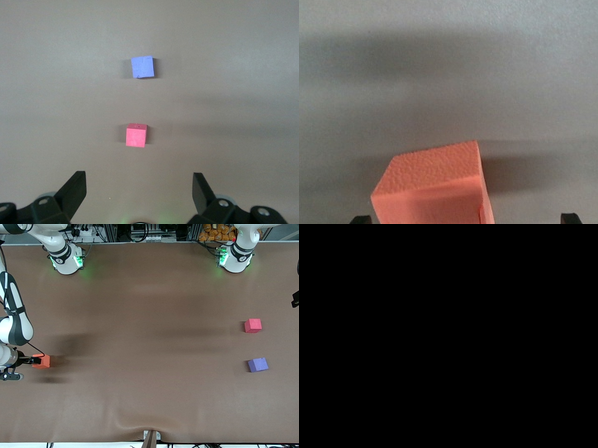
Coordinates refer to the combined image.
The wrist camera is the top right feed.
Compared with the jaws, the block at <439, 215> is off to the left.
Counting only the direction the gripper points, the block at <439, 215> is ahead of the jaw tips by 7 millimeters.
